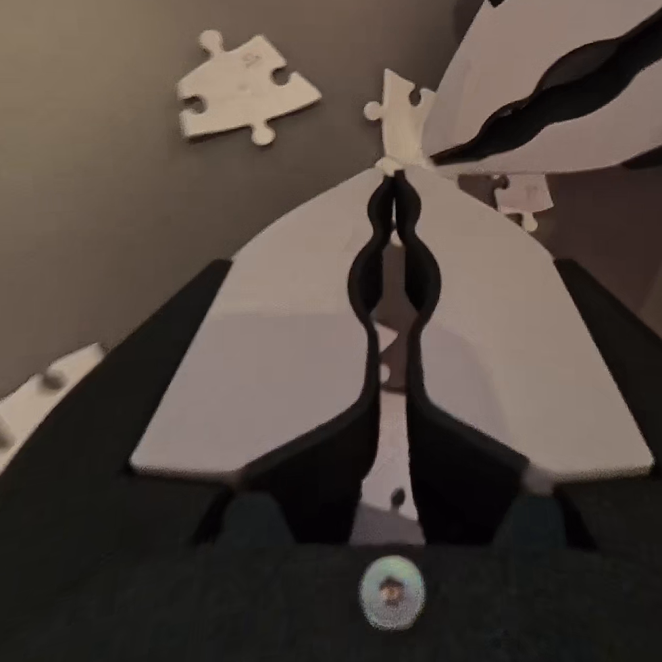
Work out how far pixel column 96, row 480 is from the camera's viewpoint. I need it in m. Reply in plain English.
In camera coordinates, pixel column 96, row 480 has a depth of 0.071 m.
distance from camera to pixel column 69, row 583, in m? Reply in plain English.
Pixel column 69, row 583 is at a depth of 0.064 m.
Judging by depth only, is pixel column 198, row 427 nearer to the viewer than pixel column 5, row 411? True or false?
true
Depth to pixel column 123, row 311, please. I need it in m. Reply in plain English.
Seen from the camera, pixel column 123, row 311 lies at a depth of 0.158 m.
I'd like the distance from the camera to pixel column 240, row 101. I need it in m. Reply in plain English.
Along the camera's viewing axis, pixel column 240, row 101 is 0.153 m out.
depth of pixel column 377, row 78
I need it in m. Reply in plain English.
The depth of pixel column 377, row 78 is 0.163 m.
